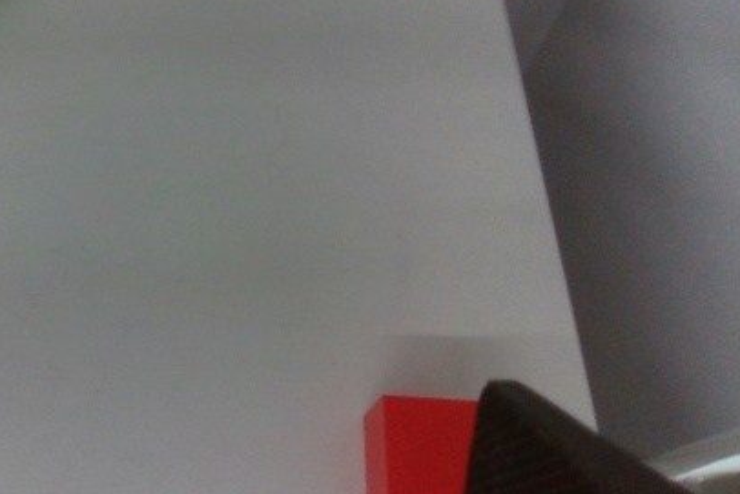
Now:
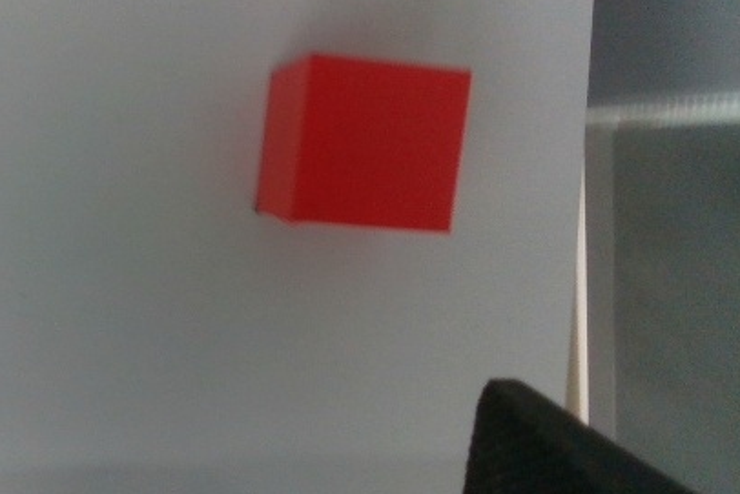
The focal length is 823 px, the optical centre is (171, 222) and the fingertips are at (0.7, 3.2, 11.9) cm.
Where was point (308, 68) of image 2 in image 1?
[383, 404]
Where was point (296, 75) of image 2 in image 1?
[376, 412]
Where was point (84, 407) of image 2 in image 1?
out of view
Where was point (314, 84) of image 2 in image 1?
[389, 414]
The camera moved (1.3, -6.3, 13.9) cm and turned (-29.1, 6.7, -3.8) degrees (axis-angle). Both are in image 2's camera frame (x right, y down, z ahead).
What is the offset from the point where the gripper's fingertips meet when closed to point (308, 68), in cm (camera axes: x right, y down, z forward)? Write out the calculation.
In image 1: (383, 404)
Lens distortion: small
Corrected for the turn = (383, 404) rotated by (29.1, -6.7, 3.8) degrees = (285, -13)
Disparity in y = -13 - 68 = -81 px
Pixels from centre = -13 - 222 = -235 px
Depth = (focal length * move down - pixels from centre * move ahead) / disparity = (823 * (-6.3) - (-235) * 13.9) / (-81) = (-5184.9 - (-3266.5)) / (-81) = -1918.4 / (-81) = 23.7 cm
Right of the camera = (x - centre x) * depth / focal length = (308 - 171) * 23.7 / 823 = 3.9 cm
Down from the camera = (y - centre y) * depth / focal length = (68 - 222) * 23.7 / 823 = -4.4 cm
Offset = (right, down, depth) - fingertips = (3.9, -4.4, 23.7) - (0.7, 3.2, 11.9) = (3.2, -7.6, 11.8) cm
Between the fingers? no
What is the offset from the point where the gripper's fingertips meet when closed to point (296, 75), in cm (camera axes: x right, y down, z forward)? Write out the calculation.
In image 1: (376, 412)
Lens distortion: small
Corrected for the turn = (376, 412) rotated by (29.1, -6.7, 3.8) degrees = (277, -5)
Disparity in y = -5 - 75 = -80 px
Pixels from centre = -5 - 222 = -227 px
Depth = (focal length * move down - pixels from centre * move ahead) / disparity = (823 * (-6.3) - (-227) * 13.9) / (-80) = (-5184.9 - (-3155.3)) / (-80) = -2029.6 / (-80) = 25.4 cm
Right of the camera = (x - centre x) * depth / focal length = (296 - 171) * 25.4 / 823 = 3.9 cm
Down from the camera = (y - centre y) * depth / focal length = (75 - 222) * 25.4 / 823 = -4.5 cm
Offset = (right, down, depth) - fingertips = (3.9, -4.5, 25.4) - (0.7, 3.2, 11.9) = (3.2, -7.7, 13.5) cm
Between the fingers? no
